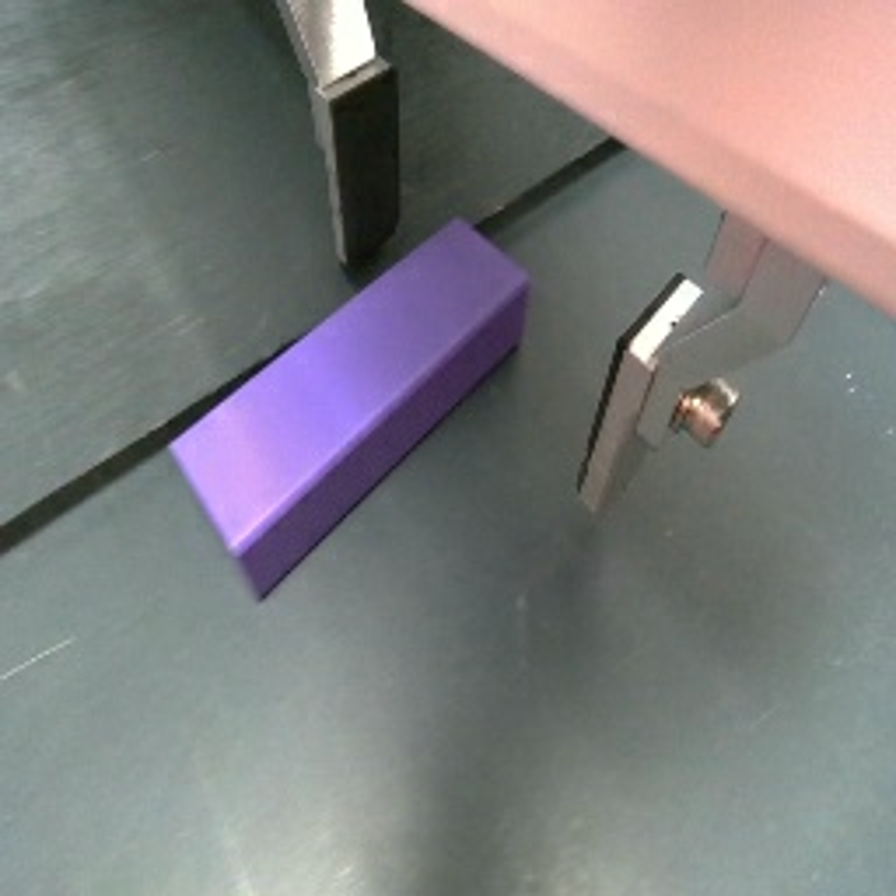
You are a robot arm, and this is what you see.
Input: Looking at this picture, how long is the block?
(A) 0.100 m (B) 0.219 m
Output: (A) 0.100 m
Input: Looking at this photo, what's the depth of the block?
(A) 0.134 m (B) 0.196 m
Output: (A) 0.134 m
